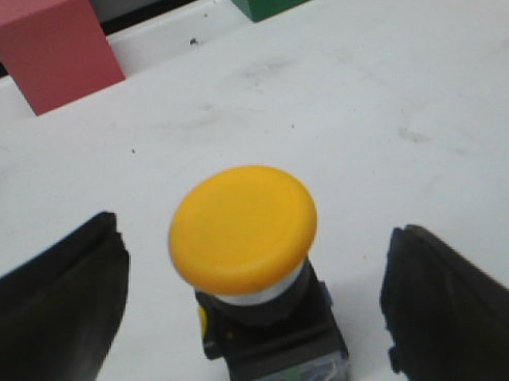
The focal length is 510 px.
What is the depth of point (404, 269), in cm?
10.2
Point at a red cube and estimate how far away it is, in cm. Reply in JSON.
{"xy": [41, 25], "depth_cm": 29.2}
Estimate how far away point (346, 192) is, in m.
0.224
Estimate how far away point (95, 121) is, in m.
0.305
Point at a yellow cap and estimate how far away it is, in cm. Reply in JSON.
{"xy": [241, 233], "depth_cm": 12.2}
